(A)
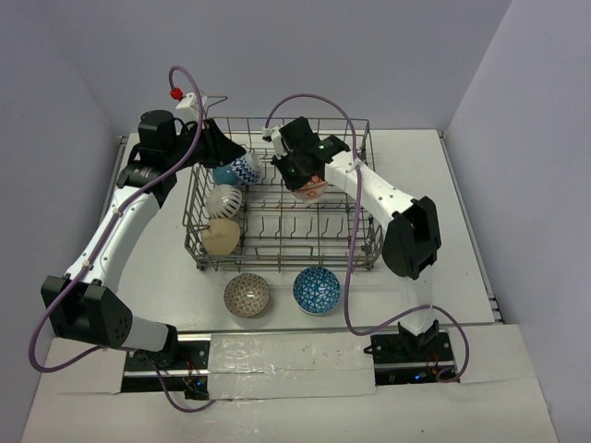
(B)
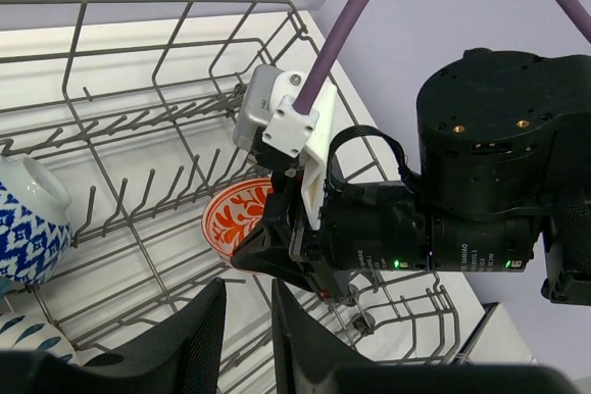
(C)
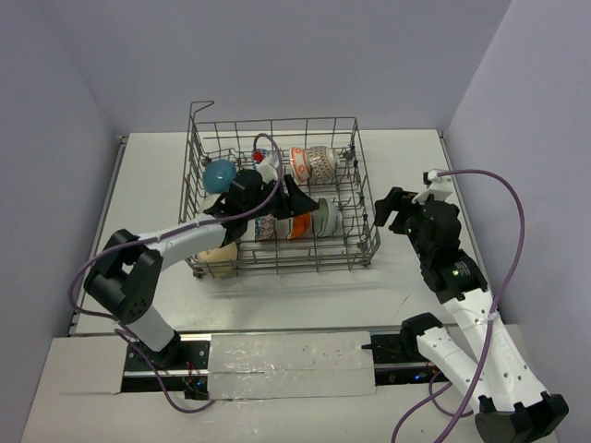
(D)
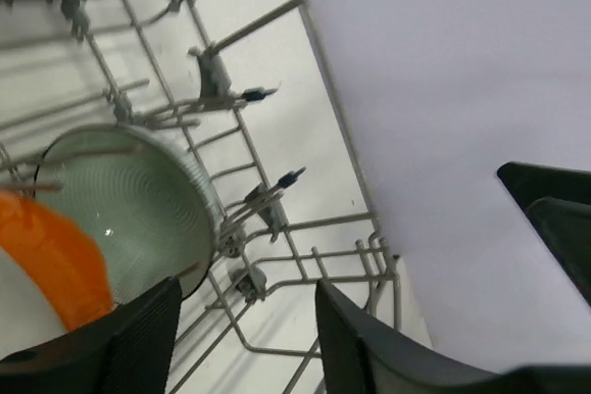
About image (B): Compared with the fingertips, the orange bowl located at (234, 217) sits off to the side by 2.4 centimeters to the left.
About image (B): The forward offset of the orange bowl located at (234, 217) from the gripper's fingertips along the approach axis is 17.7 centimeters.
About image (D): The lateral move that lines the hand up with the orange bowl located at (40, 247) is 7.5 centimeters to the left.
